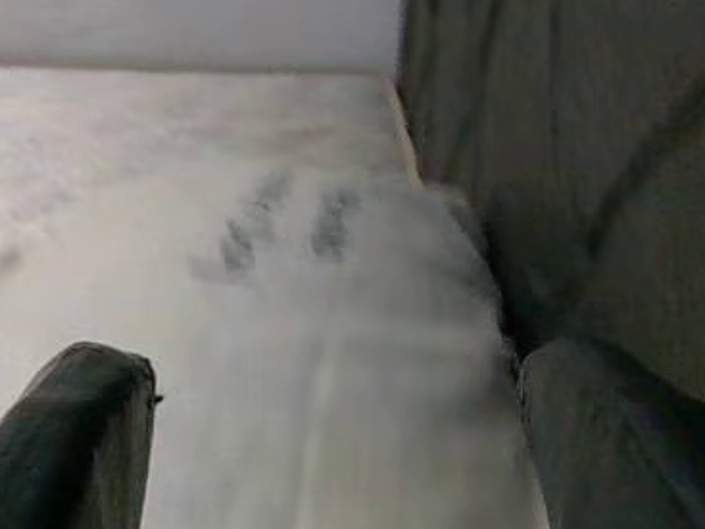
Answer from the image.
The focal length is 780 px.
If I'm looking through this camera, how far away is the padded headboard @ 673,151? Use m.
That's 0.262 metres.
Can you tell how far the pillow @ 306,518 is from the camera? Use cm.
Looks like 23.3 centimetres.
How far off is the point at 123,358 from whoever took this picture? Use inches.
Somewhere near 3.7 inches.
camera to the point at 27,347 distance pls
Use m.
Depth: 0.313 metres.
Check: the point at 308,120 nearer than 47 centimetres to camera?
No
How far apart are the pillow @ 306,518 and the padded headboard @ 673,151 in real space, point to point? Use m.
Roughly 0.165 metres in a straight line.
